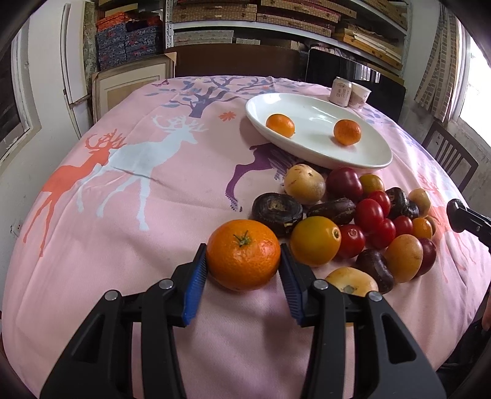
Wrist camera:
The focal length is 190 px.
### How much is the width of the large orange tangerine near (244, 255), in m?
About 0.042 metres

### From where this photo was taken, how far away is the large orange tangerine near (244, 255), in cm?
About 9.6 centimetres

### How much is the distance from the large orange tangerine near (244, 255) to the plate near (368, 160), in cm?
About 26.7 centimetres

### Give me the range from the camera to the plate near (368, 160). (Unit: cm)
About 24.7 centimetres

